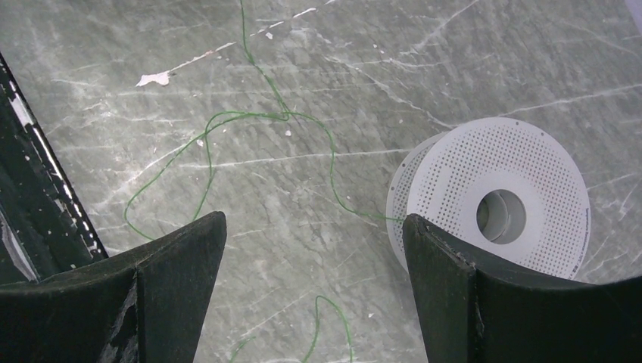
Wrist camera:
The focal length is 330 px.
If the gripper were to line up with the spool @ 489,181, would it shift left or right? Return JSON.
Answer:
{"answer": "right"}
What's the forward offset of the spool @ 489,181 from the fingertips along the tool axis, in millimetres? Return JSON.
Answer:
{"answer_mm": 126}
